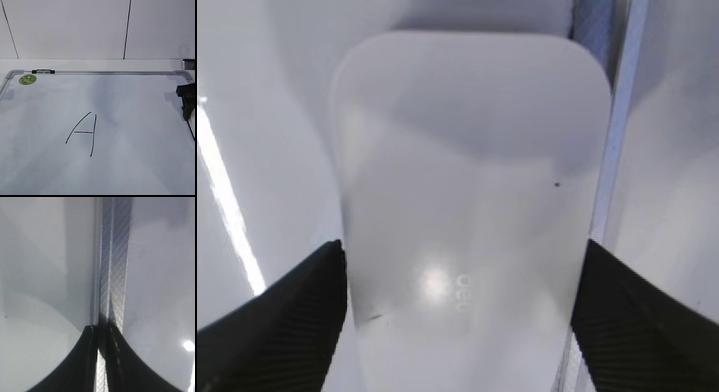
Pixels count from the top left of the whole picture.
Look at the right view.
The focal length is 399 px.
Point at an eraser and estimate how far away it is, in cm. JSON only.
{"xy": [466, 163], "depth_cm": 9.9}
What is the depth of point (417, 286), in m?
0.11
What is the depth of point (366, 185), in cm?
10.0
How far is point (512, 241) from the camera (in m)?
0.11
